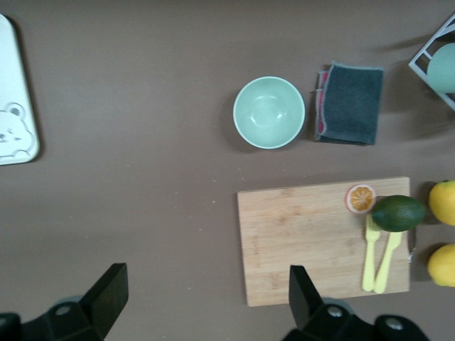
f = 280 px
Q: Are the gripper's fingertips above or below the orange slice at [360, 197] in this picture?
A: Below
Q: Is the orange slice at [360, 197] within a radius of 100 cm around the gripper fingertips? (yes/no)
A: Yes
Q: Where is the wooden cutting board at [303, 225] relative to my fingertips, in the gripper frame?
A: Right 15.9 cm; down 8.7 cm; forward 36.1 cm
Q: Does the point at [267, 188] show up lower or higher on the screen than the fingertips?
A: Higher
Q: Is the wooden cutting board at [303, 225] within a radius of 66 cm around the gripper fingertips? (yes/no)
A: Yes
